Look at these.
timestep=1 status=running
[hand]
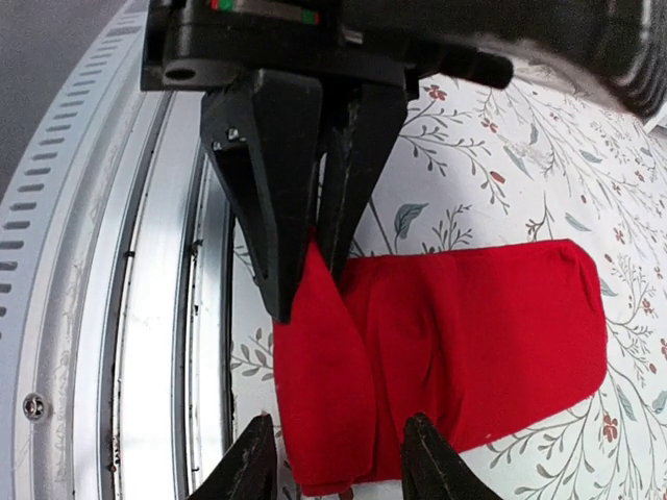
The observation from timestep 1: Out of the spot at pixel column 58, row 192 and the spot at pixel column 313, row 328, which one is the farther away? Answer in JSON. {"value": "spot at pixel column 58, row 192"}
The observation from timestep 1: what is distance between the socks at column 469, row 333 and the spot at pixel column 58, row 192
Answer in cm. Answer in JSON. {"value_cm": 20.1}
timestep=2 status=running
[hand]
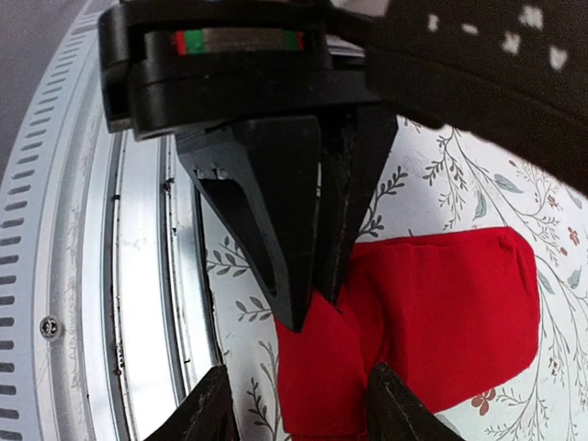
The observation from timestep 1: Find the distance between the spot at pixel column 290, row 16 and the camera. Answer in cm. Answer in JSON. {"value_cm": 7.8}
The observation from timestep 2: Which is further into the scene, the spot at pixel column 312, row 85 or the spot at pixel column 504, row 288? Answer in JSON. {"value": "spot at pixel column 504, row 288"}
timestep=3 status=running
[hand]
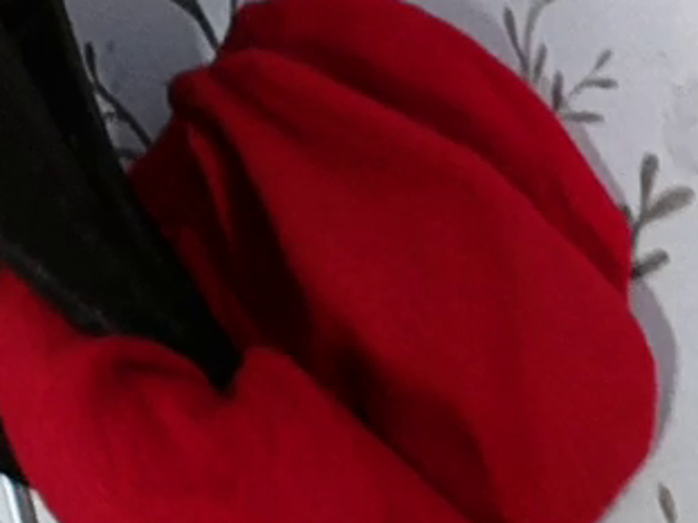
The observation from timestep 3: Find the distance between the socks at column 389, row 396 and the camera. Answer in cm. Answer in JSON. {"value_cm": 9.1}
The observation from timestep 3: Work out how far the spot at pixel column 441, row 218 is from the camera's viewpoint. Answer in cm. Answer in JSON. {"value_cm": 9.0}
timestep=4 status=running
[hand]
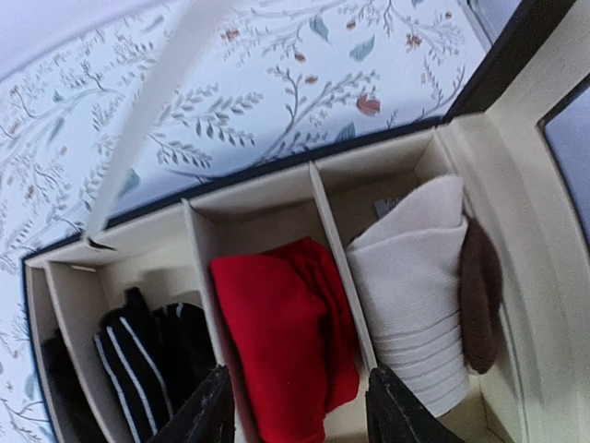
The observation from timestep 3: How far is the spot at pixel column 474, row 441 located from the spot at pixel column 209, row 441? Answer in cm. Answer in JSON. {"value_cm": 3.2}
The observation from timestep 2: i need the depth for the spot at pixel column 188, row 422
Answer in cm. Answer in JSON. {"value_cm": 6.0}
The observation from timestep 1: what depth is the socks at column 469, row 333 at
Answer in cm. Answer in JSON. {"value_cm": 13.8}
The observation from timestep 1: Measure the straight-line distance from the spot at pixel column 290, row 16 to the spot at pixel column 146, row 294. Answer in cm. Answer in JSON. {"value_cm": 11.2}
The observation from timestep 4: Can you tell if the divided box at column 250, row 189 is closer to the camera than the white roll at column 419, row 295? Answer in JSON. {"value": false}
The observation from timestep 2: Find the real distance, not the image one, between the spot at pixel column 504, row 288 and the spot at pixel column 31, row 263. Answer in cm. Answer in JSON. {"value_cm": 25.2}
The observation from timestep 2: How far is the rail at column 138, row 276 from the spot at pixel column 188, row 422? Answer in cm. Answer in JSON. {"value_cm": 8.6}
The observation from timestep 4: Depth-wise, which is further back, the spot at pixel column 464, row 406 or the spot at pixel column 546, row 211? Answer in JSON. {"value": "spot at pixel column 464, row 406"}
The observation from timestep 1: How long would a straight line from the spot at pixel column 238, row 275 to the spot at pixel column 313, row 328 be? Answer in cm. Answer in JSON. {"value_cm": 4.9}
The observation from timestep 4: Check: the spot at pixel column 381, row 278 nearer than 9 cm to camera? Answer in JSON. {"value": false}
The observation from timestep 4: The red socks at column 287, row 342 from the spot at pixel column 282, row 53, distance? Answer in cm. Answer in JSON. {"value_cm": 19.4}
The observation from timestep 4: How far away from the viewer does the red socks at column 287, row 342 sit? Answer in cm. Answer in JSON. {"value_cm": 11.1}
